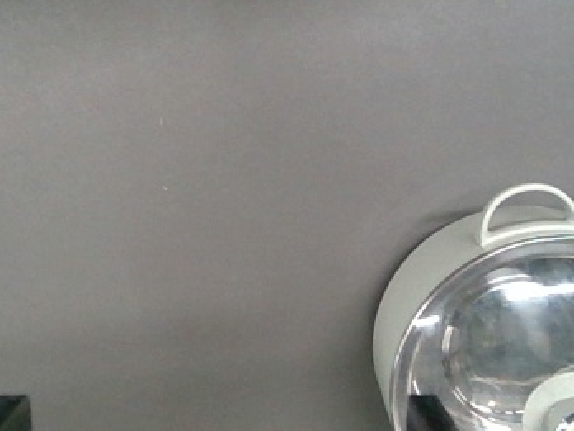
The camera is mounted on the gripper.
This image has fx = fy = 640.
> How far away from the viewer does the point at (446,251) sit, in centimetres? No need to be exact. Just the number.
50
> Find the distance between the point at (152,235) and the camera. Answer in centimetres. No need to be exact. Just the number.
60
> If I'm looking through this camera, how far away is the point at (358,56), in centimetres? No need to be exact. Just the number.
56
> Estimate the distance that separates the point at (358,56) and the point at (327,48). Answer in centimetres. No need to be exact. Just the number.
3
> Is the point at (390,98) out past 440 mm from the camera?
yes
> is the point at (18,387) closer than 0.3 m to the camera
no
